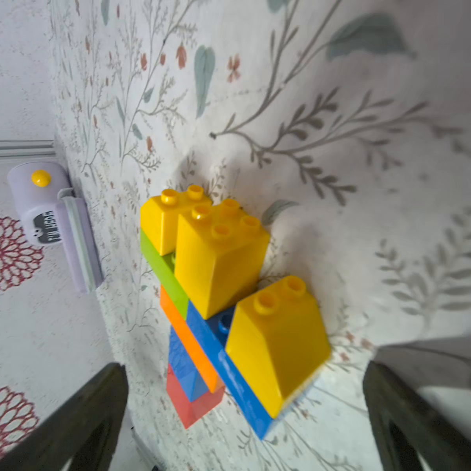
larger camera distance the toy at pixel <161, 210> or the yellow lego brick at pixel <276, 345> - the toy
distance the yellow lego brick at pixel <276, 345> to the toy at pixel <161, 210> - 0.087 m
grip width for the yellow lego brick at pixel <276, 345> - 0.039 m
